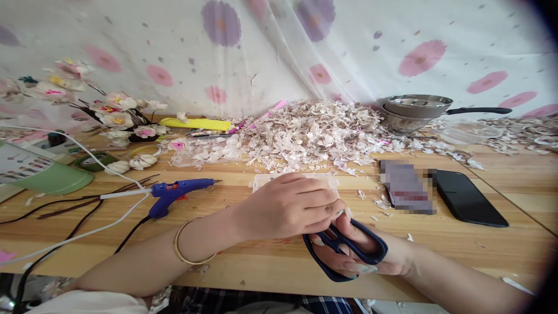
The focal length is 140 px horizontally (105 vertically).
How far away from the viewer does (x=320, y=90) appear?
1.477 feet

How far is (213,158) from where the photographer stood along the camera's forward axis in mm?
394

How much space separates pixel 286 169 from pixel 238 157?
0.148 m

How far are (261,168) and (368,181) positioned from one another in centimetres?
26.8

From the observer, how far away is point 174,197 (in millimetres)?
260

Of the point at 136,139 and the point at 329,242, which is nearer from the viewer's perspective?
the point at 329,242

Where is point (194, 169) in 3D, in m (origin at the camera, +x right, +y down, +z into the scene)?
(-0.236, 0.041, 0.375)

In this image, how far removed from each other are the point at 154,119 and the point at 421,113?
3.029 ft

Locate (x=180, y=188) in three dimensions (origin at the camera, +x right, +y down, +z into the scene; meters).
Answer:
(-0.188, 0.075, 0.257)

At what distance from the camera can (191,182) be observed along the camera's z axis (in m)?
0.269

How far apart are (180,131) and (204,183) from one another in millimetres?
384

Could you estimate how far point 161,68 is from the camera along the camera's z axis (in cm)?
42.1

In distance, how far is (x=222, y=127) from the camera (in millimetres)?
505

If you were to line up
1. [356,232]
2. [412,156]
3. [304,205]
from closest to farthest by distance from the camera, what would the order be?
[304,205] < [356,232] < [412,156]

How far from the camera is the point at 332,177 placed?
13.31 inches

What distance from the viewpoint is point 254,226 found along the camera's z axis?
5.52 inches

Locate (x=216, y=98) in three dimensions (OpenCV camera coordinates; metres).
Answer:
(-0.236, -0.289, 0.505)

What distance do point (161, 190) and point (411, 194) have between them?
0.509m

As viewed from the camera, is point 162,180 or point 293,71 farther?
point 293,71

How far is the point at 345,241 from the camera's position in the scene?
156 mm

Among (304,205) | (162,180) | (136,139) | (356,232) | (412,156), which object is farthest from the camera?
(136,139)

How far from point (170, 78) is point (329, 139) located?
1.887ft

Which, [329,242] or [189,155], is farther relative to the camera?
[189,155]
